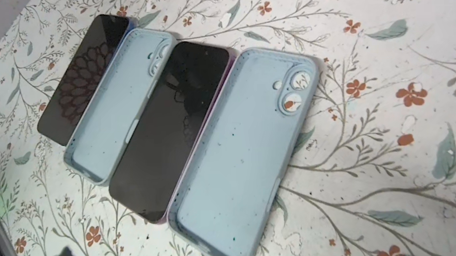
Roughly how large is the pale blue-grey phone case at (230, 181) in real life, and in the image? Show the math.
Physical size ≈ 15.4 cm
Opposite edges: (204, 252), (278, 51)
Apparent size = √((278 - 204)² + (252 - 51)²) = 214 px
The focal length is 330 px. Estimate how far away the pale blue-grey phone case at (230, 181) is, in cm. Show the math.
Depth = focal length · physical size / apparent size = 330 · 15.4 / 214 = 23.7 cm
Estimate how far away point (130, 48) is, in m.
0.368
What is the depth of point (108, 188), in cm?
29.0
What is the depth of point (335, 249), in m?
0.200
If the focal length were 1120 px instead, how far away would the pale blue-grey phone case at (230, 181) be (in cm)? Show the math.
Depth = focal length · physical size / apparent size = 1120 · 15.4 / 214 = 80.6 cm
